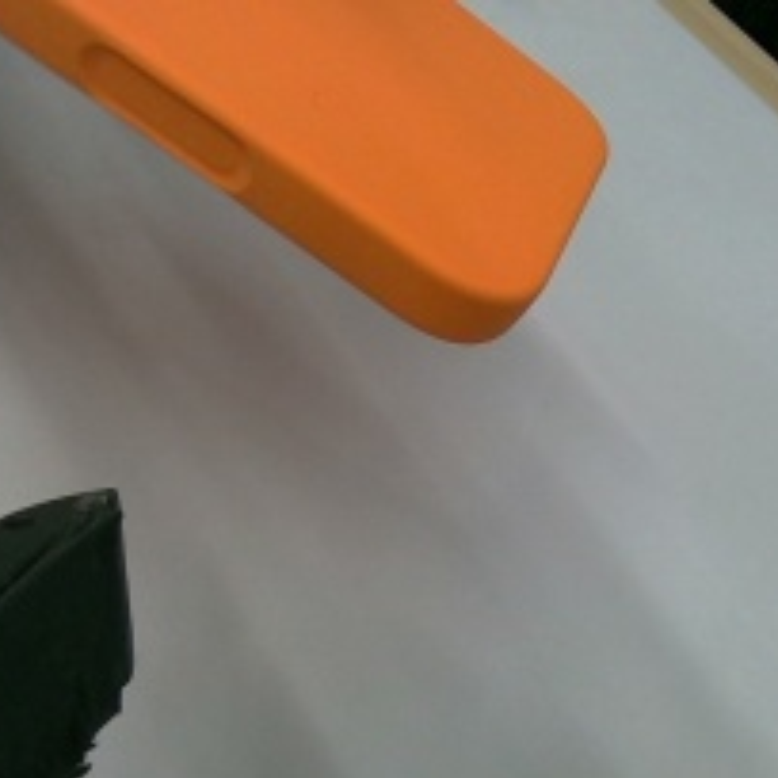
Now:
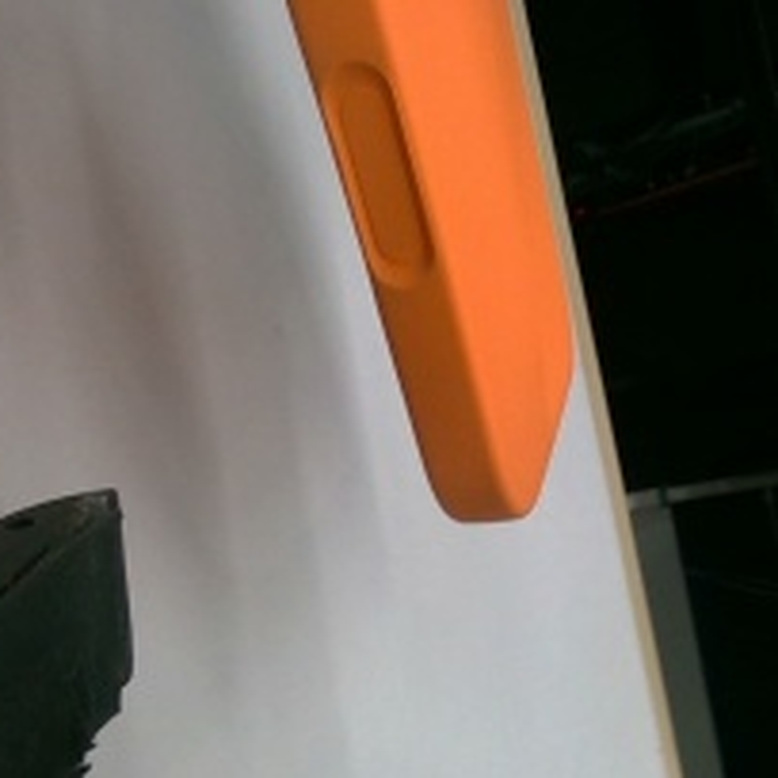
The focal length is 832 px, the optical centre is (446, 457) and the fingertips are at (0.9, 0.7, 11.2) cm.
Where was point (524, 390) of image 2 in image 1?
[473, 192]
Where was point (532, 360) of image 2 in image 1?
[486, 165]
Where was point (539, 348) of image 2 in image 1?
[499, 149]
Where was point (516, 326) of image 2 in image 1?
[438, 139]
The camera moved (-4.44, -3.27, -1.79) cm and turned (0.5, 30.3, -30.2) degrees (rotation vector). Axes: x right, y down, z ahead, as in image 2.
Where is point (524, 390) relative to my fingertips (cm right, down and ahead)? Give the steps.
Match in image 1: (473, 192)
Lens distortion: small
With the camera's turn undone = (473, 192) rotated by (-0.5, -30.3, 30.2) degrees = (170, 111)
Parallax in x = 170 - 524 = -354 px
Pixels from centre = 170 - 446 = -276 px
Depth = (focal length × move right - pixels from centre × move ahead) / parallax = (832 × (-4.44) - (-276) × (-1.79)) / (-354) = (-3694.08 - 494.04) / (-354) = -4188.12 / (-354) = 11.8 cm
Right of the camera = (x - centre x) × depth / focal length = (524 - 446) × 11.8 / 832 = 1.1 cm
Down from the camera = (y - centre y) × depth / focal length = (390 - 457) × 11.8 / 832 = -1.0 cm
Offset = (right, down, depth) - fingertips = (1.1, -1.0, 11.8) - (0.9, 0.7, 11.2) = (0.2, -1.7, 0.6) cm
Between the fingers? maybe
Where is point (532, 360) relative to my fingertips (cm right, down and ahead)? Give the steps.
Match in image 1: (486, 165)
Lens distortion: small
With the camera's turn undone = (486, 165) rotated by (-0.5, -30.3, 30.2) degrees = (198, 97)
Parallax in x = 198 - 532 = -334 px
Pixels from centre = 198 - 446 = -248 px
Depth = (focal length × move right - pixels from centre × move ahead) / parallax = (832 × (-4.44) - (-248) × (-1.79)) / (-334) = (-3694.08 - 443.92) / (-334) = -4138 / (-334) = 12.4 cm
Right of the camera = (x - centre x) × depth / focal length = (532 - 446) × 12.4 / 832 = 1.3 cm
Down from the camera = (y - centre y) × depth / focal length = (360 - 457) × 12.4 / 832 = -1.4 cm
Offset = (right, down, depth) - fingertips = (1.3, -1.4, 12.4) - (0.9, 0.7, 11.2) = (0.4, -2.1, 1.2) cm
Between the fingers? no
